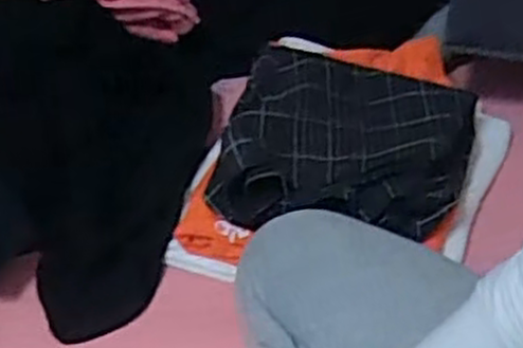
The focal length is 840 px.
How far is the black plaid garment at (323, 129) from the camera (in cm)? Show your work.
Opposite edges: (225, 125), (463, 191)
True span: about 21.4 cm
Apparent span = sqrt((463 - 225)^2 + (191 - 125)^2) = 247 px
Depth = focal length * true span / apparent span = 840 * 21.4 / 247 = 72.8 cm
